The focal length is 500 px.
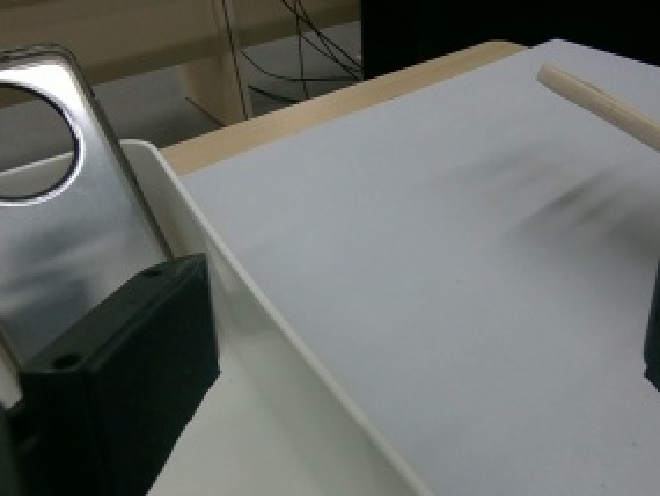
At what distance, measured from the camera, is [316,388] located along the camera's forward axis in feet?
0.505

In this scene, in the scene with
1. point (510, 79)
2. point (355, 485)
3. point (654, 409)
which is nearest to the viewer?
point (355, 485)

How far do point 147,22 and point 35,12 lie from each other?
26.7 centimetres

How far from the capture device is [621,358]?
0.244m

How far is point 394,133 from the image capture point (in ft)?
1.479

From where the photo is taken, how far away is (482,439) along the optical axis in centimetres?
21.9

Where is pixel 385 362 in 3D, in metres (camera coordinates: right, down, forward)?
(0.029, 0.059, 0.257)

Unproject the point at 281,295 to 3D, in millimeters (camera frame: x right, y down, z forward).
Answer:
(-28, 28, 303)

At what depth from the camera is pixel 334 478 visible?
0.185m

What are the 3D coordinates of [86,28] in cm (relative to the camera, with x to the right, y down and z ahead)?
(-65.1, -59.3, 142.3)

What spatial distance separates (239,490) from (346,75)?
206.6cm

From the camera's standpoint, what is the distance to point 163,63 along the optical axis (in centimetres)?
158.0

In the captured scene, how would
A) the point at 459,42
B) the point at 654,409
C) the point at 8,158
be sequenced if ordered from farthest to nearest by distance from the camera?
the point at 8,158 → the point at 459,42 → the point at 654,409

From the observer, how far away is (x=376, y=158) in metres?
0.419

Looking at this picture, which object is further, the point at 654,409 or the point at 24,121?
the point at 24,121

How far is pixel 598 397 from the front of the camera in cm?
22.8

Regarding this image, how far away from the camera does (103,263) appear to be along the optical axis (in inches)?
9.93

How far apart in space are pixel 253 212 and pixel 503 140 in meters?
0.225

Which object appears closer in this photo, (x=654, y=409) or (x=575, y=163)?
(x=654, y=409)

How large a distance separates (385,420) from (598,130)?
0.345 m

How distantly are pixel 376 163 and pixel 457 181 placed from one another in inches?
2.77

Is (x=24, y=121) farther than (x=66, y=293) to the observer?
Yes

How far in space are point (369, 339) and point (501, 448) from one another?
3.43 inches
